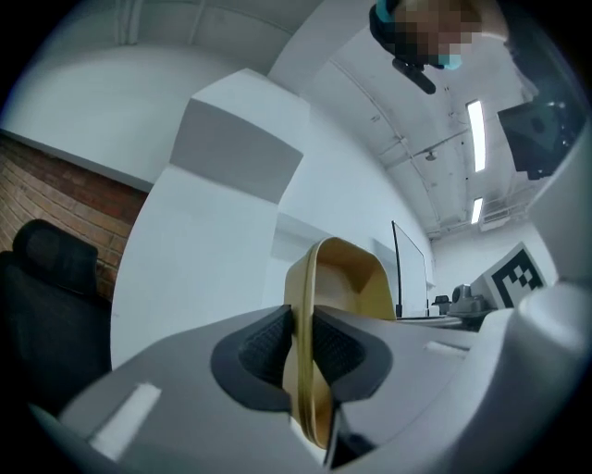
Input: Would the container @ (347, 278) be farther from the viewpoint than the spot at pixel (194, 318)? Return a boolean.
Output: False
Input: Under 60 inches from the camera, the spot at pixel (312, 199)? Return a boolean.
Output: True
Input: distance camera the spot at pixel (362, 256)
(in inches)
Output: 6.1 inches
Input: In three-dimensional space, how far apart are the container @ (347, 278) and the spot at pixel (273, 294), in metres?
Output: 0.514 metres
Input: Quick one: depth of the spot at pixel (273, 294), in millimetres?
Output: 599 millimetres
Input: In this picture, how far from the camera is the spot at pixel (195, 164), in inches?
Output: 14.0 inches
